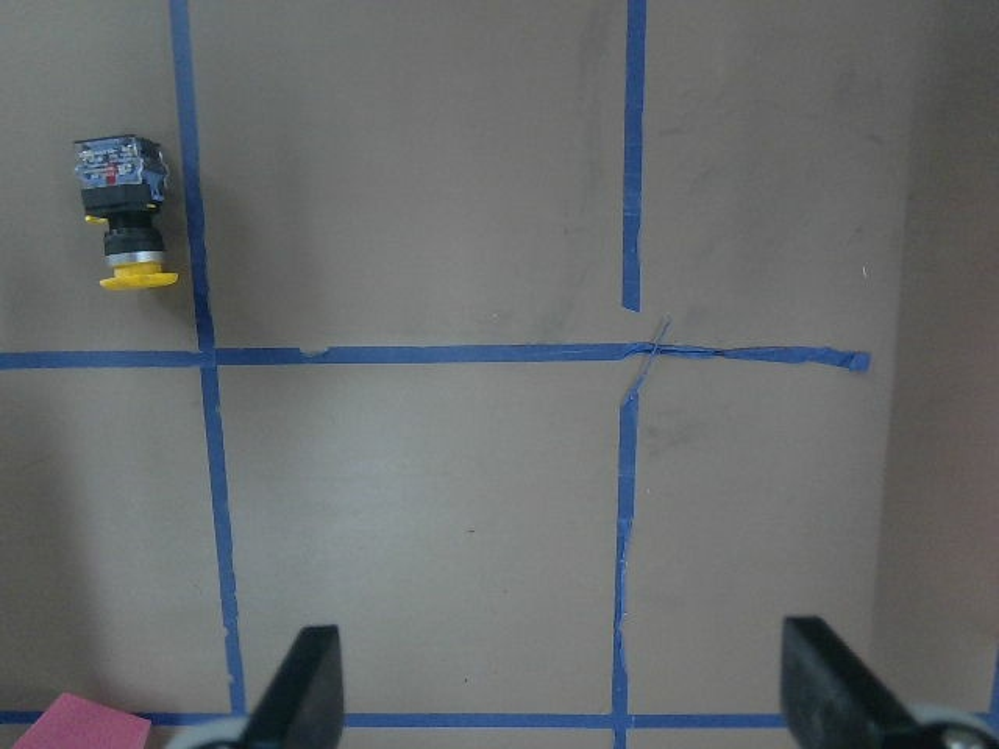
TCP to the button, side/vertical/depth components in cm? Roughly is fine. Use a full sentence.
To bring the fingertips to the button, the gripper must move 21 cm left, 12 cm up and 22 cm forward.
